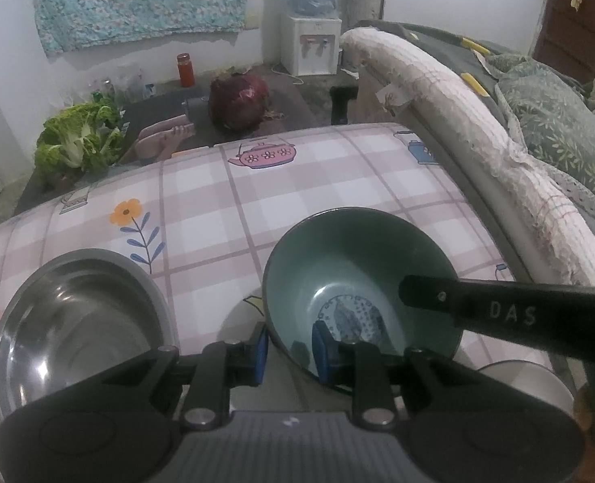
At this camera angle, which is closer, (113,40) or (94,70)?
(113,40)

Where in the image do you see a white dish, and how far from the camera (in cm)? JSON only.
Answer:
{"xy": [525, 382], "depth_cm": 15.2}

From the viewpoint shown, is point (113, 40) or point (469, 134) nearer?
point (469, 134)

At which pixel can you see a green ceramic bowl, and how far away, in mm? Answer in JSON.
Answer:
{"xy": [351, 265], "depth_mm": 200}

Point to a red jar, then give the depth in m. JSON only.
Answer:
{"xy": [183, 68], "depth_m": 1.405}

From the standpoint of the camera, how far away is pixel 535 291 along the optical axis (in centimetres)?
8.4

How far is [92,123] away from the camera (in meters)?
0.370

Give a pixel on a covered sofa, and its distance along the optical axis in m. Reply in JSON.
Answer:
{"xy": [468, 115], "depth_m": 0.308}

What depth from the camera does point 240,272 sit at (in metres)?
0.235

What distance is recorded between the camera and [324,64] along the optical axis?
154.8cm

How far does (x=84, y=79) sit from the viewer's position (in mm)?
1289

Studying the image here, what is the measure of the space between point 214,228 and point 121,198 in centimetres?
12.3

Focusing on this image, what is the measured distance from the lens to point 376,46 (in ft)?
1.471

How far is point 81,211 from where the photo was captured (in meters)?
0.272

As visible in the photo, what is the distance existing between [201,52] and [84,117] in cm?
147.1

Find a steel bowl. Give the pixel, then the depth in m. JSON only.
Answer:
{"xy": [72, 329], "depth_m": 0.191}

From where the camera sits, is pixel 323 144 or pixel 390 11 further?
pixel 390 11

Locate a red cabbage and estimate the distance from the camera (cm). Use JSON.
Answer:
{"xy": [238, 102], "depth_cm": 38.9}

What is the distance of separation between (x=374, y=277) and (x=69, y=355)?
24.7 cm

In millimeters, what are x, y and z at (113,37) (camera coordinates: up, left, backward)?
(1166, 1011, -1163)

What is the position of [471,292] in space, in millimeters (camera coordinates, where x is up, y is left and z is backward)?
(-22, -77, -117)

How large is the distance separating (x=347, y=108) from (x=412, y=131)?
36.8cm

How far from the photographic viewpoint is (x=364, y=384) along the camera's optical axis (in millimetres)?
73
